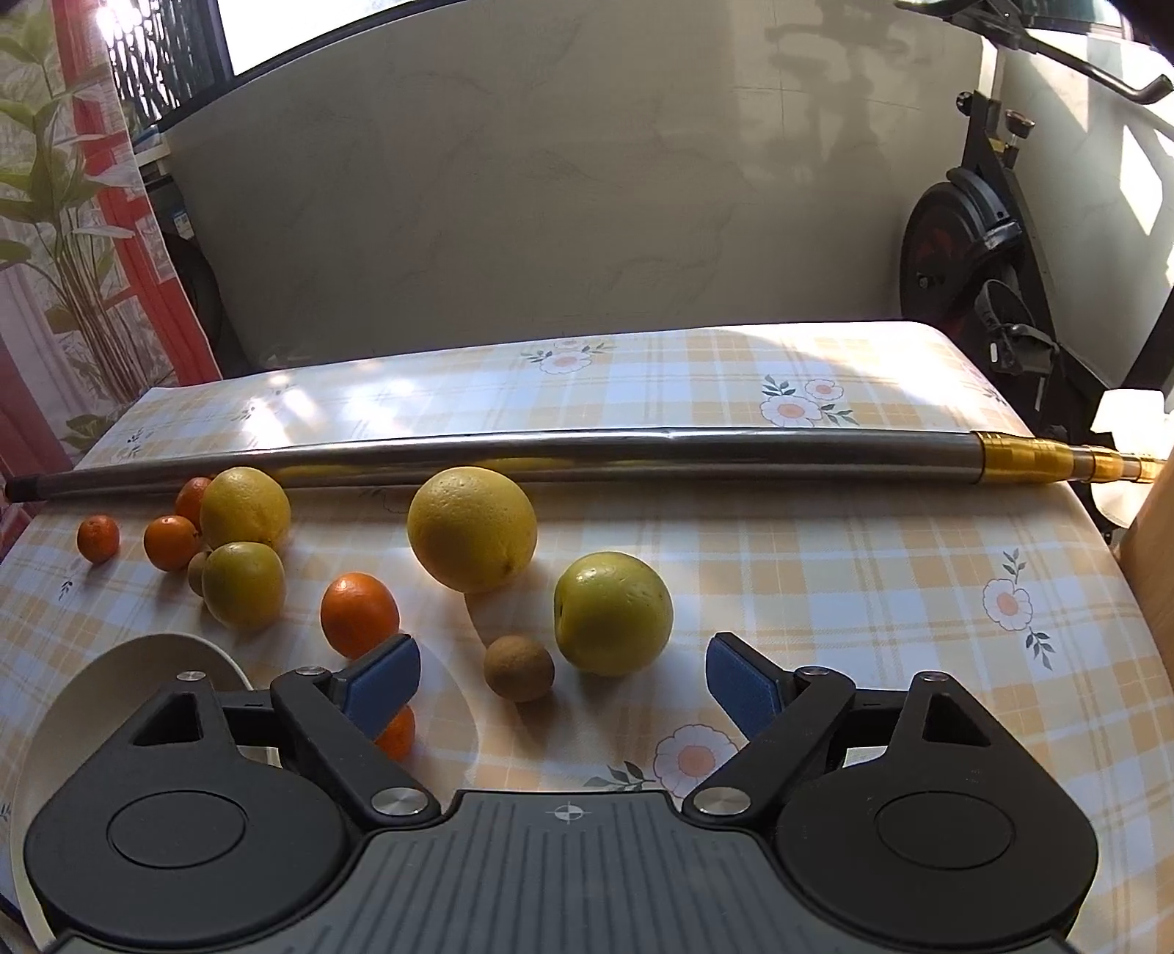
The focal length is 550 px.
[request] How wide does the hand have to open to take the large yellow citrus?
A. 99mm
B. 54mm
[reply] B
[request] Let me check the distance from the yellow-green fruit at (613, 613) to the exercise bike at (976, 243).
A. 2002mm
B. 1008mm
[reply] B
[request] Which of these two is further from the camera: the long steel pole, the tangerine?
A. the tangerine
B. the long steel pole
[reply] B
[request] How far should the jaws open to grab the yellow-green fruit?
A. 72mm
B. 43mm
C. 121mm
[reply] B
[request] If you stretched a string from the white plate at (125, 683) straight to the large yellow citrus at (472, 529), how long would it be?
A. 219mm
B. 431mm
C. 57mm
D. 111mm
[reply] A
